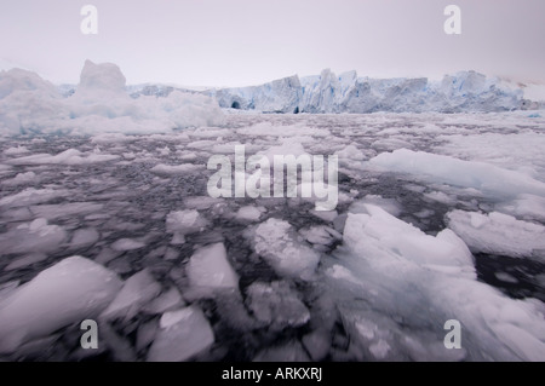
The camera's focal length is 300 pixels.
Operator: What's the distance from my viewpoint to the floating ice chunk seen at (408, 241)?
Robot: roughly 1.96 meters
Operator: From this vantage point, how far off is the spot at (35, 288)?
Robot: roughly 1.62 meters
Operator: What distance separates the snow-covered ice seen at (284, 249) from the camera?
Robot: roughly 2.02 meters
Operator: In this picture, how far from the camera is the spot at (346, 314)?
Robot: roughly 1.58 meters
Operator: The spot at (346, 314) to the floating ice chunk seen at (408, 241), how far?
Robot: roughly 0.71 meters
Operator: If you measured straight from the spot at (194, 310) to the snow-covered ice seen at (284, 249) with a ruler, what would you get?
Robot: roughly 0.70 meters
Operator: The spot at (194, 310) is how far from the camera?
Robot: roughly 1.58 meters
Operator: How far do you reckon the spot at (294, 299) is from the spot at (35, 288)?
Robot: roughly 1.41 meters
